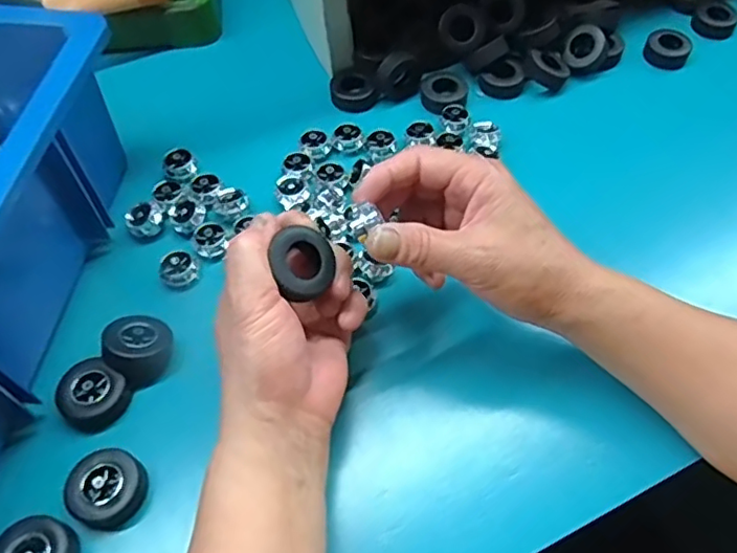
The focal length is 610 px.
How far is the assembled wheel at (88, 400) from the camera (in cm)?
34.5
